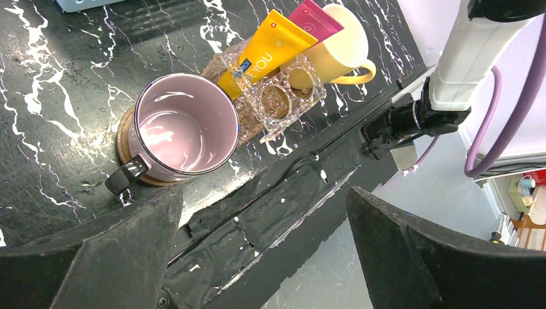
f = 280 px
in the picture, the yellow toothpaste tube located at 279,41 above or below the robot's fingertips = above
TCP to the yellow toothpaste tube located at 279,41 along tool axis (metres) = 0.145
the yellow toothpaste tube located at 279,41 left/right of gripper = right
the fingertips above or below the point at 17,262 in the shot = above
